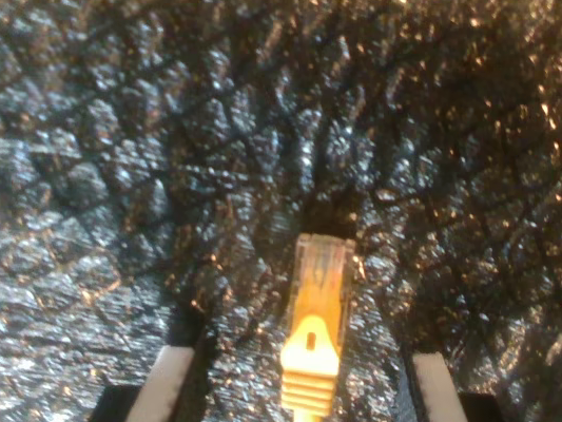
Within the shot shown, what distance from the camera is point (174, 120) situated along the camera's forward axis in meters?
0.120

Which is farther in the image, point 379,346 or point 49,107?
point 379,346

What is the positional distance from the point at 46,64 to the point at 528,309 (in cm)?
11.0

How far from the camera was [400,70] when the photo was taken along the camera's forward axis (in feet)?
0.386

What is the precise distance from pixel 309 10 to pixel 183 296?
6.5 cm

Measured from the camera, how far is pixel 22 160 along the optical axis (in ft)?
0.398

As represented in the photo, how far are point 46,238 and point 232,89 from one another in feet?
0.157

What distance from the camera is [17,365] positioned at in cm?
14.4

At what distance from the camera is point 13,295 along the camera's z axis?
0.135 metres

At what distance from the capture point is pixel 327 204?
0.129 meters

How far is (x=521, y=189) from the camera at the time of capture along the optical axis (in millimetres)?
129

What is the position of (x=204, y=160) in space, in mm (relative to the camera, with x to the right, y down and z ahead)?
(-15, -10, 124)

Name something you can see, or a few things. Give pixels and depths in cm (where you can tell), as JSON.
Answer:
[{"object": "black bubbled mat", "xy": [119, 160], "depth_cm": 12.2}, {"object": "cable", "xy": [315, 328]}]

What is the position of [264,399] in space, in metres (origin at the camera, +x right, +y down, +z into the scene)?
(-0.004, 0.044, 0.151)

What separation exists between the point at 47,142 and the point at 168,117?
2.2 centimetres

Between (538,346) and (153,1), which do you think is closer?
(153,1)

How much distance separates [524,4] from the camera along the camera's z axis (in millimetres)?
115
